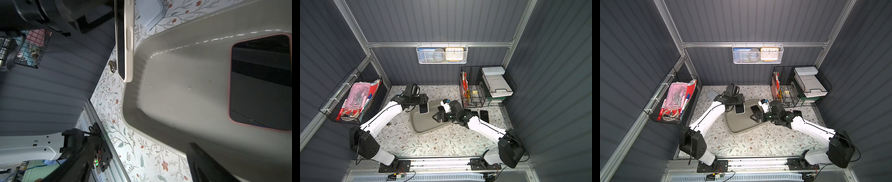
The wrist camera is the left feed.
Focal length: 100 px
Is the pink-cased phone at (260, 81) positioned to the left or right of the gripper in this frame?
Right, that's it.
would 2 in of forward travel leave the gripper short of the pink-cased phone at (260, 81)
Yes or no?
Yes
